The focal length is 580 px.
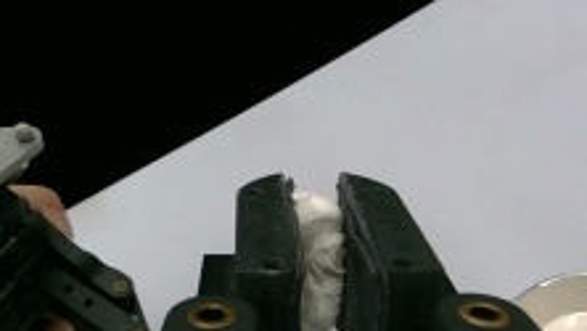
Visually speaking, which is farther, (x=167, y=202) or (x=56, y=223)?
(x=167, y=202)

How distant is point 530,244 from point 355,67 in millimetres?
263

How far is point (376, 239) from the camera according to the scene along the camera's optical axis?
8.2 cm

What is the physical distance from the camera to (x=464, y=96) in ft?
1.384

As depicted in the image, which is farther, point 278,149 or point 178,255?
point 278,149

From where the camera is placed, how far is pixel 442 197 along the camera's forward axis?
34.9 centimetres

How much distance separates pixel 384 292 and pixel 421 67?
422 millimetres

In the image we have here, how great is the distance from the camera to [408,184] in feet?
1.210

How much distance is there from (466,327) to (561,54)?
40.1 centimetres

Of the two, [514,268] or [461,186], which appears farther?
[461,186]

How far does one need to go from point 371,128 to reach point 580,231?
0.177 metres

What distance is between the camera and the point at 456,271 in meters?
0.301

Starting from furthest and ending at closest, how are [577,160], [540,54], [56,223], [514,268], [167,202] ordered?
1. [167,202]
2. [540,54]
3. [577,160]
4. [514,268]
5. [56,223]

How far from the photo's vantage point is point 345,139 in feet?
1.428

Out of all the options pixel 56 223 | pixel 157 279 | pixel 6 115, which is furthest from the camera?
pixel 6 115

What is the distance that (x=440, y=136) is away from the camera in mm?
396

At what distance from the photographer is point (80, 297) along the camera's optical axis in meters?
0.206

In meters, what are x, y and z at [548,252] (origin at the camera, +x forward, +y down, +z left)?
(0.290, 0.043, -0.126)

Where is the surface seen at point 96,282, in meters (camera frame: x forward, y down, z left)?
(0.210, 0.044, 0.074)

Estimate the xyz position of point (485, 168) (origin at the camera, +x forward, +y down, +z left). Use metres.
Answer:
(0.355, 0.002, -0.115)

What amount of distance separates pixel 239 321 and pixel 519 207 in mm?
283

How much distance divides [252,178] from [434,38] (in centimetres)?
20.5

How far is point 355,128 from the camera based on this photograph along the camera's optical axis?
1.450 ft
